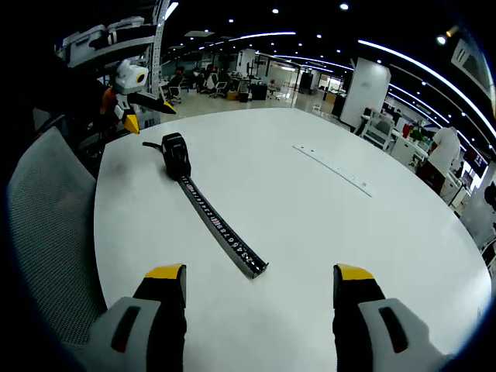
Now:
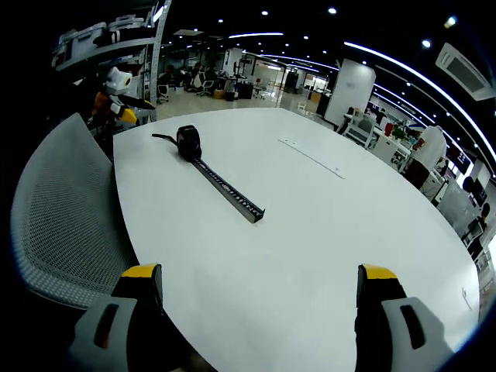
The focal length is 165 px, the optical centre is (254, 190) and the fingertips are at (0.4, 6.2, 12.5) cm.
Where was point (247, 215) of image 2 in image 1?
[242, 268]
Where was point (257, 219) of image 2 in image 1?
[257, 274]
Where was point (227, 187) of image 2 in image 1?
[218, 221]
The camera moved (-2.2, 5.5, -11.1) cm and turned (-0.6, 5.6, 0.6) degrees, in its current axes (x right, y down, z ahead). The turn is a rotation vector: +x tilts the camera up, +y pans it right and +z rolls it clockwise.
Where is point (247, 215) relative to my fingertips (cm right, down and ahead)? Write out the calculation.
Match in image 1: (242, 268)
Lens distortion: too large to triangulate
Depth ≈ 31.3 cm
Right of the camera = (x − centre x) × depth ÷ focal length = (247 − 254) × 31.3 ÷ 165 = -1.3 cm
Down from the camera = (y − centre y) × depth ÷ focal length = (215 − 190) × 31.3 ÷ 165 = 4.7 cm
From the fingertips = (right, down, depth) − fingertips = (-1.3, 4.7, 31.3) − (0.4, 6.2, 12.5) = (-1.7, -1.5, 18.8) cm
Between the fingers? no
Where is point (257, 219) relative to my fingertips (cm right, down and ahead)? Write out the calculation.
Match in image 1: (257, 274)
Lens distortion: too large to triangulate
Depth ≈ 31.0 cm
Right of the camera = (x − centre x) × depth ÷ focal length = (257 − 254) × 31.0 ÷ 165 = 0.6 cm
Down from the camera = (y − centre y) × depth ÷ focal length = (219 − 190) × 31.0 ÷ 165 = 5.4 cm
From the fingertips = (right, down, depth) − fingertips = (0.6, 5.4, 31.0) − (0.4, 6.2, 12.5) = (0.2, -0.8, 18.5) cm
Between the fingers? no
